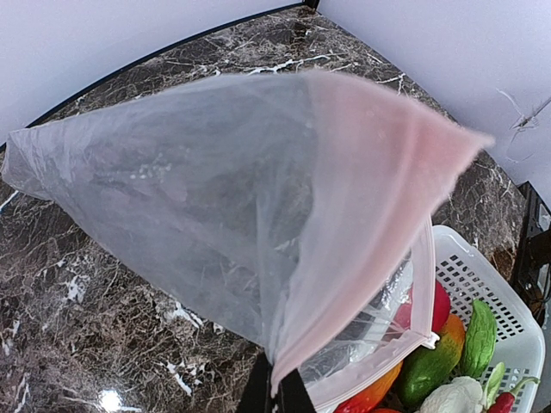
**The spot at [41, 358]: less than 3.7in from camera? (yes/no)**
No.

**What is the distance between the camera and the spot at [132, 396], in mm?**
228mm.

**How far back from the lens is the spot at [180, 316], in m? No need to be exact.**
0.27m.

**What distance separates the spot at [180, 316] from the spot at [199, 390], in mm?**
78mm.

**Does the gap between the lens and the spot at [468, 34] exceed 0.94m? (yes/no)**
No.

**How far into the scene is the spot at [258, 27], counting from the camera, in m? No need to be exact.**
0.51m.

